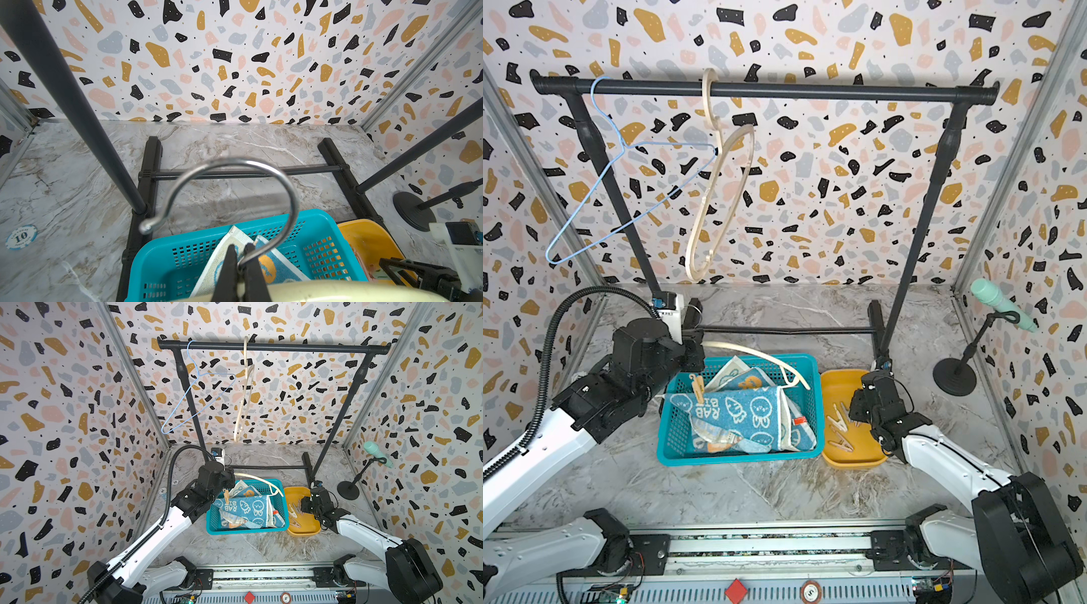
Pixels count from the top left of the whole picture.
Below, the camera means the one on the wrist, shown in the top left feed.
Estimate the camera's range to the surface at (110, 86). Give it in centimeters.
43.0cm, roughly.
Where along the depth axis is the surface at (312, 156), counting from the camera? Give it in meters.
Looks like 0.581m.
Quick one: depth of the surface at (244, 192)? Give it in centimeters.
It's about 44.9cm away.
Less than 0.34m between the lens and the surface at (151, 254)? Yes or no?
Yes.
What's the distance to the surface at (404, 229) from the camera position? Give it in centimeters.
Maybe 46.0cm.
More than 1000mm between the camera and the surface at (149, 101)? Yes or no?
No.
